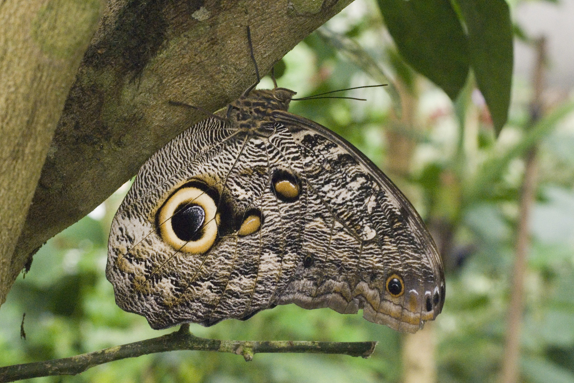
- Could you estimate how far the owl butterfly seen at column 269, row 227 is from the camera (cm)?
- About 23.9 cm.
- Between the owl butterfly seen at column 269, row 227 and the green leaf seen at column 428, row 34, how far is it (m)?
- About 0.080 m.
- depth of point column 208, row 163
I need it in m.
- About 0.238 m.
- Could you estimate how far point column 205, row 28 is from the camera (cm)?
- About 18.4 cm.
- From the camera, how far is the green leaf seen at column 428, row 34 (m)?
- About 0.268 m.
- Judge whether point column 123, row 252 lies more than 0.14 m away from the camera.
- Yep.
